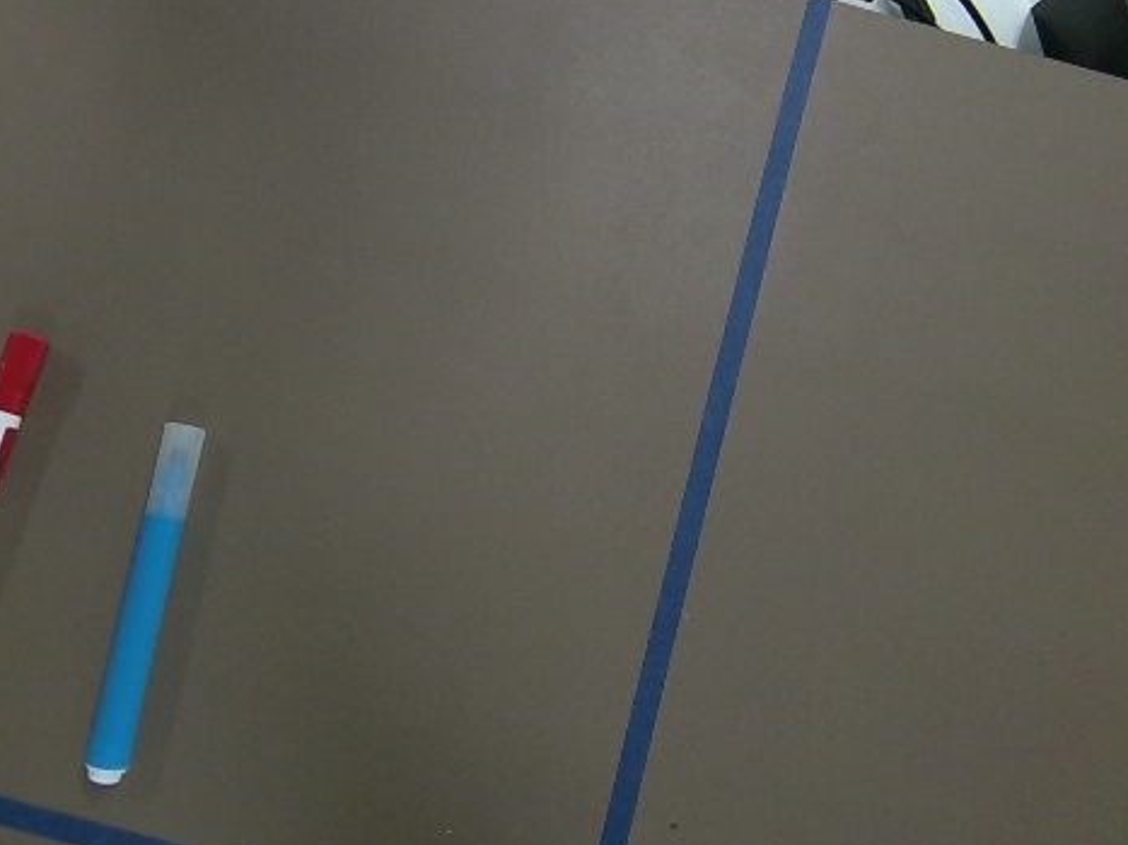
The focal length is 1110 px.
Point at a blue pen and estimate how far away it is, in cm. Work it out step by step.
Position in the image: (112, 737)
Opposite edges: (103, 782), (186, 425)
Size in pixels = √((186 − 103)² + (782 − 425)²) = 367 px
Physical size ≈ 13.3 cm
Depth = focal length × physical size ÷ size in pixels = 1110 × 13.3 ÷ 367 = 40.2 cm
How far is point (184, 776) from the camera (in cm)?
41.6
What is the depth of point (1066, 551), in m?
0.448
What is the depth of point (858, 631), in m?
0.439
